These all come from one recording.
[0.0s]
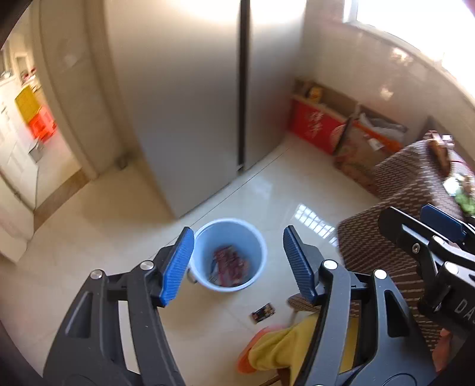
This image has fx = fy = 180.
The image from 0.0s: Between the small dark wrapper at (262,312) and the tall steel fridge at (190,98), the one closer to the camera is the tall steel fridge.
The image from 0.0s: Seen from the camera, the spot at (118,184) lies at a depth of 102.0 centimeters.
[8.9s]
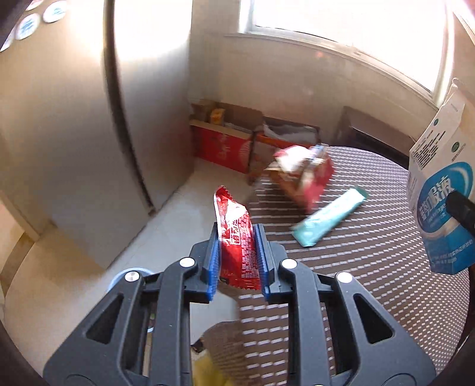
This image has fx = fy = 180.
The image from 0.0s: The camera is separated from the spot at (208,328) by 56.5 centimeters.
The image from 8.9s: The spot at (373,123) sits 75.4 centimeters from the camera.
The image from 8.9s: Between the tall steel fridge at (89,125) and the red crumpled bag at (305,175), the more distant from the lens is the tall steel fridge.
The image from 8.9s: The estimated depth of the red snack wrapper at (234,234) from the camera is 10.9 centimeters.
